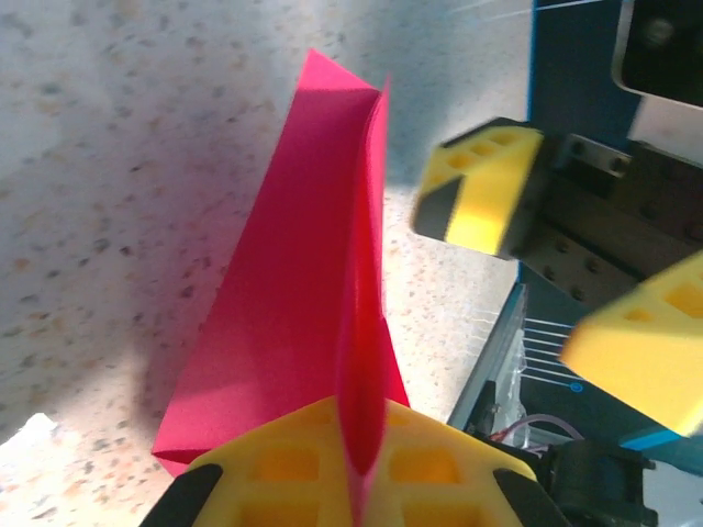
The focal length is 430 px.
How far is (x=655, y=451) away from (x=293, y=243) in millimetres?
681

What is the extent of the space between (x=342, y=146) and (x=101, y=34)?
62mm

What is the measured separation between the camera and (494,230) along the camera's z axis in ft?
0.62

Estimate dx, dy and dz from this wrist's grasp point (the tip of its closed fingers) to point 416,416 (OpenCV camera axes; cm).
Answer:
(1.1, -0.6, -1.5)

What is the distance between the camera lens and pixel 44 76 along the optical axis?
0.08 m

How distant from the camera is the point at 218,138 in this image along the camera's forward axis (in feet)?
0.38

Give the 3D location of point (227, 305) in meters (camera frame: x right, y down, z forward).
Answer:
(-0.034, 0.012, 0.118)

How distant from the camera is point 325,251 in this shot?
0.12m

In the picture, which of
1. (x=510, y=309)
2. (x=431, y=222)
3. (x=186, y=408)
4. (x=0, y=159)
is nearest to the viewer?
(x=0, y=159)

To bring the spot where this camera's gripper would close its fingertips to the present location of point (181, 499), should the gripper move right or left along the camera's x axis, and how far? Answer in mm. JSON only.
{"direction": "left", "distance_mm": 23}

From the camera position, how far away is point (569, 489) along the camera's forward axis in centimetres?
34.4

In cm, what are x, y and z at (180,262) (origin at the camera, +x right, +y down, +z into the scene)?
(-4.5, 0.0, 11.2)

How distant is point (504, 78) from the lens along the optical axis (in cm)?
38.2

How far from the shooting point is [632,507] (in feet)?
1.06

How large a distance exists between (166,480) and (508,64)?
0.41 m

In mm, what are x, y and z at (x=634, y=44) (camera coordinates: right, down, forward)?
(97, -75, 145)

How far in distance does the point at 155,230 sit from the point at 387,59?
0.14 metres

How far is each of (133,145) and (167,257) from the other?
0.03 meters

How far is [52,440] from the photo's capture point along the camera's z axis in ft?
0.29

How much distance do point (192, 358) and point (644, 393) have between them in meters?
0.12

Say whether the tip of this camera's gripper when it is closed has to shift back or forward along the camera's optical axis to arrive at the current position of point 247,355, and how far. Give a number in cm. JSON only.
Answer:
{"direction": "forward", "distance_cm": 2.5}

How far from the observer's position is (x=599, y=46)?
495mm

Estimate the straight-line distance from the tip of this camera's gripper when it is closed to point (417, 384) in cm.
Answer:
20.2

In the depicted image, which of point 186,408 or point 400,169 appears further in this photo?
point 400,169

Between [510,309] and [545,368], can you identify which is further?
[545,368]

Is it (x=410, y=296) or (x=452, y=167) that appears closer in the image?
(x=452, y=167)

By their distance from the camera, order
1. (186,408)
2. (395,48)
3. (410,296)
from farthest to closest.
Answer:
(410,296), (395,48), (186,408)
